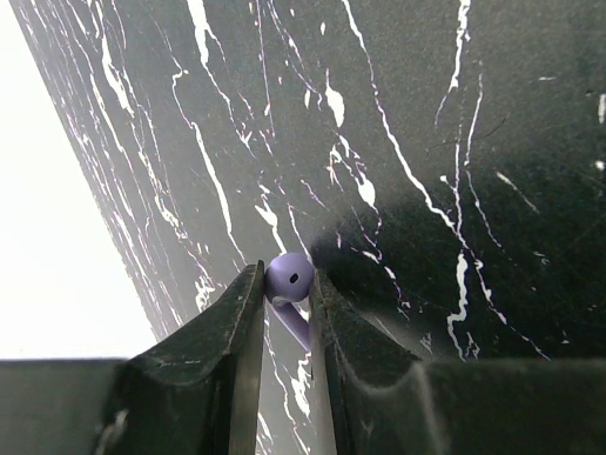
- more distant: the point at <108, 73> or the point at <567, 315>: point at <108, 73>
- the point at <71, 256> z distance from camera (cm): 49.7
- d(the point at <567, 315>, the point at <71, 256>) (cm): 51.2
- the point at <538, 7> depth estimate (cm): 6.6
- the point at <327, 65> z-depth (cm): 10.7
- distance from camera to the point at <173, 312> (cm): 38.1
